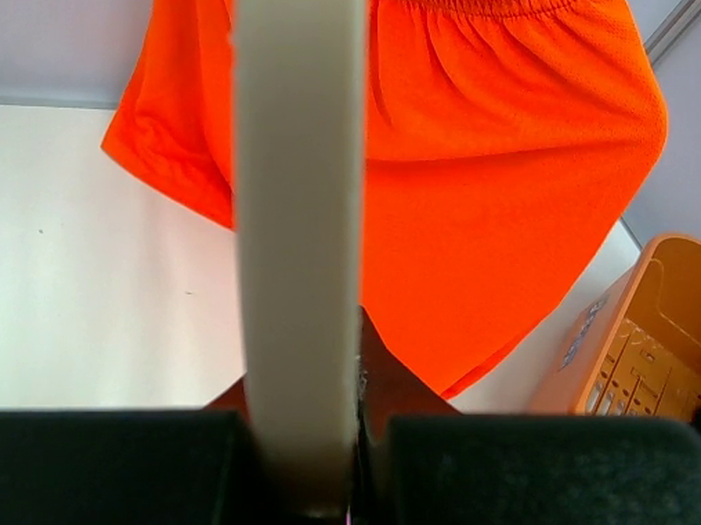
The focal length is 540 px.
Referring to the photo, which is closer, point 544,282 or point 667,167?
point 544,282

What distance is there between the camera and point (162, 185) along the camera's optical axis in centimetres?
61.6

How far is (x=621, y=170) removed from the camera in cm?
28.4

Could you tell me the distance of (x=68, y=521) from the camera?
3.1 centimetres

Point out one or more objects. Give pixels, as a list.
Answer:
- bare beige hanger (300,189)

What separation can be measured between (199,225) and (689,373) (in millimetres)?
637

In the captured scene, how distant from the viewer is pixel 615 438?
34mm

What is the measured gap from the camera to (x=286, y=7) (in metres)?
0.05

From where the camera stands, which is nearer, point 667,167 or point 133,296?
point 133,296

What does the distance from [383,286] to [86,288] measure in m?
0.29

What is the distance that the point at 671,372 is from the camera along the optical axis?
0.69m

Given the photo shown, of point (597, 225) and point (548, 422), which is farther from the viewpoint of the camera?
point (597, 225)

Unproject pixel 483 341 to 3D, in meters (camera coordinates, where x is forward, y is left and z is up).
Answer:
(0.388, -0.095, -0.057)

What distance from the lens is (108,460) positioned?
0.03 m

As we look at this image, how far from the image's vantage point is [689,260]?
62.3cm

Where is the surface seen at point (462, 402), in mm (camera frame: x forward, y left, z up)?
(587, -121, -151)

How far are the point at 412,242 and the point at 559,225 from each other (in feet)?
0.38

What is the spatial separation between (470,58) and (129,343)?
1.287 feet
